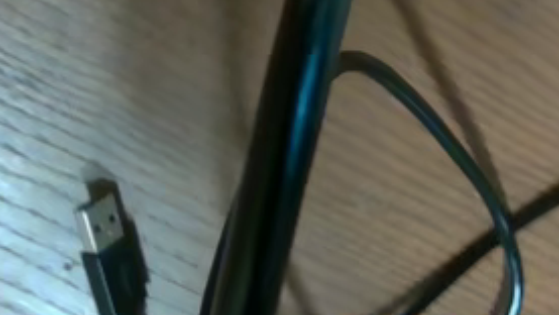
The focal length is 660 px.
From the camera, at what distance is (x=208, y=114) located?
176 millimetres

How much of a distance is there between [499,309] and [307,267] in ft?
0.218

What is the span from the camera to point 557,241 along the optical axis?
0.214 m

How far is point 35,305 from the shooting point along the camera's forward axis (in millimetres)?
179

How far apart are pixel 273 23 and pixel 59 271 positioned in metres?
0.090

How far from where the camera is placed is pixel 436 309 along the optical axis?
0.211 m

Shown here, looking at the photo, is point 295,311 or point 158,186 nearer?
point 158,186

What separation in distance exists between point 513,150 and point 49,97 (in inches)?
5.25

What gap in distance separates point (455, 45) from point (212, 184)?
77mm

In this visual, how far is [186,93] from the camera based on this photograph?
0.173 metres

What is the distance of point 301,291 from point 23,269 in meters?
0.081

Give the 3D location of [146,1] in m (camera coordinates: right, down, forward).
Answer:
(-0.034, -0.040, 0.164)

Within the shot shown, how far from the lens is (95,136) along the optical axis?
0.170 metres

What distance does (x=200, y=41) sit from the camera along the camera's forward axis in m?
0.170

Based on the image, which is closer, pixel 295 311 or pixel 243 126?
pixel 243 126

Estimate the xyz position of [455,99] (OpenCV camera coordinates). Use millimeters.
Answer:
(49, -16, 192)

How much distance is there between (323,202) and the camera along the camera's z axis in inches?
7.54

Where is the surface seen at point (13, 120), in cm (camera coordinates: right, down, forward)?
(-6.9, -1.0, 16.4)

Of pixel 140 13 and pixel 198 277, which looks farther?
pixel 198 277

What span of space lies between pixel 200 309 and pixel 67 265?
4.0 cm

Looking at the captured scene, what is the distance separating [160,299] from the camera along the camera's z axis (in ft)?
0.616
